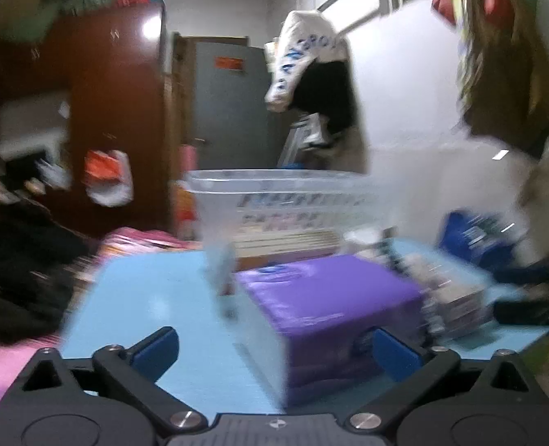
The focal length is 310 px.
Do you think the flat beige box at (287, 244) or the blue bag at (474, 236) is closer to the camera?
The flat beige box.
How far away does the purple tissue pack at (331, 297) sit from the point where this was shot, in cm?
~20.0 centimetres.
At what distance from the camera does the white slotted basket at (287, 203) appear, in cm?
~35.3 centimetres.
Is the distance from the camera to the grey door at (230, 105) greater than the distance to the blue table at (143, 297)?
Yes.
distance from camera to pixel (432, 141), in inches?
~40.6 inches.
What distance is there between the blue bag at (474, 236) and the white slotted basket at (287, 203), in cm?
~69.2 centimetres.
